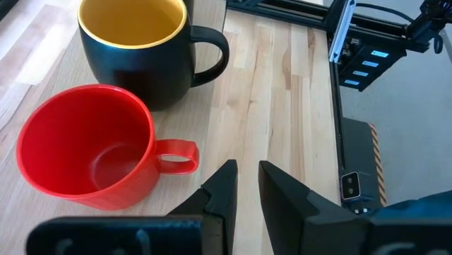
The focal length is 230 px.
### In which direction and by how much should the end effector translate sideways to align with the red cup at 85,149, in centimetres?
left: 14.6 centimetres

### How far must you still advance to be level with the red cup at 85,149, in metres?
0.099 metres

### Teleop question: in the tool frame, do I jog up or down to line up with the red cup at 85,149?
down

